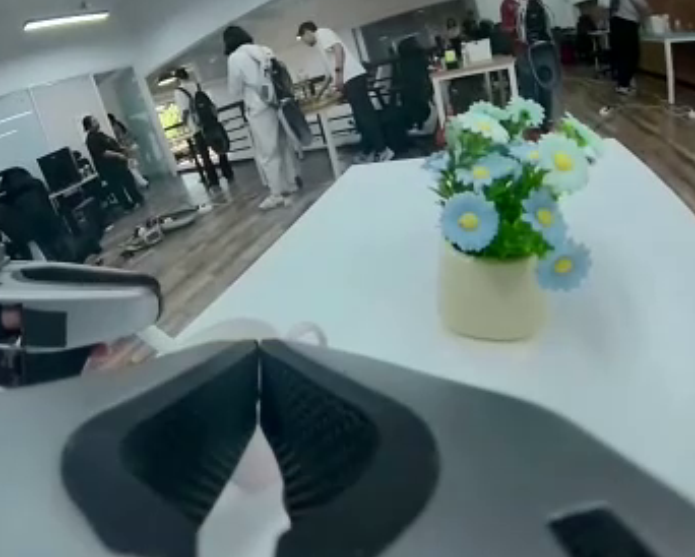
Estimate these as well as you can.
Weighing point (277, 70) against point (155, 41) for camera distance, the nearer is point (277, 70).
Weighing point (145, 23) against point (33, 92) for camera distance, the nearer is point (33, 92).
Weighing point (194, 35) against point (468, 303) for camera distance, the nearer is point (468, 303).
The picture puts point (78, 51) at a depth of 2.68 m.
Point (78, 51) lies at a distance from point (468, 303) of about 5.94 m.
